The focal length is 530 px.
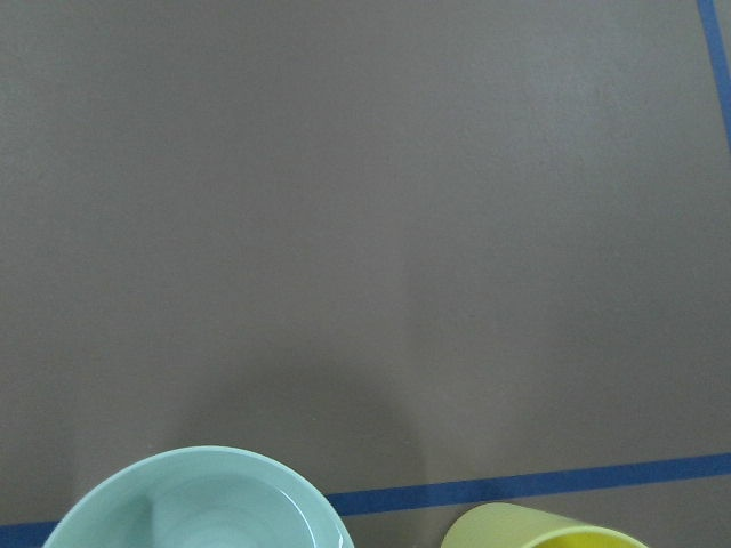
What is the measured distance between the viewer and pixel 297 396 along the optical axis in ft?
0.78

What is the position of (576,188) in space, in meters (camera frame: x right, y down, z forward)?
(0.107, -0.045, 0.271)

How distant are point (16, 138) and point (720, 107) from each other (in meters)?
0.36

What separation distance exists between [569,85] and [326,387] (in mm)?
201

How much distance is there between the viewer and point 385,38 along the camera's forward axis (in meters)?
0.27

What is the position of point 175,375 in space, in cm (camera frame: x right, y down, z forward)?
(-8.4, 4.4, 23.4)

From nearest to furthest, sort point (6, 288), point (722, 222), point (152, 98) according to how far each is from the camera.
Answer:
point (6, 288) → point (152, 98) → point (722, 222)

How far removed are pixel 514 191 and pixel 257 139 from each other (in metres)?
0.13

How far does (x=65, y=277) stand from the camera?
0.24 metres

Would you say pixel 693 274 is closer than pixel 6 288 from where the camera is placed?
No

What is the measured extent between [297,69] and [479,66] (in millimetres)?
94

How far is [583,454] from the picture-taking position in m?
0.25

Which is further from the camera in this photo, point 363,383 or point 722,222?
point 722,222

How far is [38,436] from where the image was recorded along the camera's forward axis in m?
0.22

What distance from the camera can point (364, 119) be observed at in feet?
0.87

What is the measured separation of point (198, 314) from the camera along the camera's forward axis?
0.786 ft

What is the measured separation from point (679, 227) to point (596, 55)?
0.10 m

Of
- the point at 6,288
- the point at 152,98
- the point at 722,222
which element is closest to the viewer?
the point at 6,288

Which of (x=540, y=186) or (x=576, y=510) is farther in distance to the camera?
(x=540, y=186)

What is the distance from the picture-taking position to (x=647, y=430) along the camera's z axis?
25.2cm

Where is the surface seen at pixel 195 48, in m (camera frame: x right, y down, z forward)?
(-0.084, -0.113, 0.262)

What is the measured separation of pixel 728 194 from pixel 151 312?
297mm

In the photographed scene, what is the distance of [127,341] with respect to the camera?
23.4 cm
